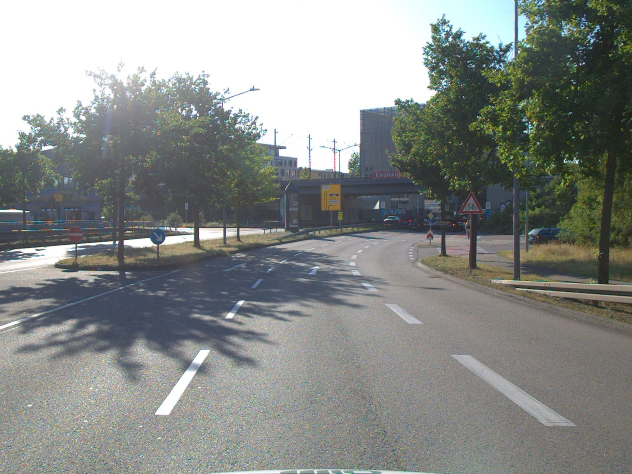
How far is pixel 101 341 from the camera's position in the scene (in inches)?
340

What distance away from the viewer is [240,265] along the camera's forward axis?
86.0 feet

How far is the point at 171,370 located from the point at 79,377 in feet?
3.16

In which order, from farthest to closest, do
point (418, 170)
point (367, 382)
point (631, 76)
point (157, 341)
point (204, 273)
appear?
1. point (418, 170)
2. point (204, 273)
3. point (631, 76)
4. point (157, 341)
5. point (367, 382)

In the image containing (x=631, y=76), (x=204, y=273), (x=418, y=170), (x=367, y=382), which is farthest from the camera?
(x=418, y=170)

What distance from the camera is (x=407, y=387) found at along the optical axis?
21.3 ft

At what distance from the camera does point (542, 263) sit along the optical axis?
89.5 ft

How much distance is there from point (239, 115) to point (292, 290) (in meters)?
21.5

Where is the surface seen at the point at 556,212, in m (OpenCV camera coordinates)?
(25.83, -2.53, 69.24)

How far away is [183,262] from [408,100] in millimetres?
10573

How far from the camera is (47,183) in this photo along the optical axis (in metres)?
38.9

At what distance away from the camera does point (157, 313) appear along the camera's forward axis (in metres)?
11.5

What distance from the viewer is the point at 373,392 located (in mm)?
6329

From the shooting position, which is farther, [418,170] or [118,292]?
[418,170]

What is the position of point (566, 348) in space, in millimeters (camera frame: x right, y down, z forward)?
(3409, 1451, 8793)

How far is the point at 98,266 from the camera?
22.4 metres

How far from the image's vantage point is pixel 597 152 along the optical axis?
13.4 metres

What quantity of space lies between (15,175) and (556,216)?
53464 millimetres

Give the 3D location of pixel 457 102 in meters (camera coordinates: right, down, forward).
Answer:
(5.07, -4.59, 22.96)

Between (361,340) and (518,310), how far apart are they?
18.5 feet

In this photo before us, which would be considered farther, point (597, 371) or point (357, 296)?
point (357, 296)

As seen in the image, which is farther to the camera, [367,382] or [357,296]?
[357,296]

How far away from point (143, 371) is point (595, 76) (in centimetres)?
1028
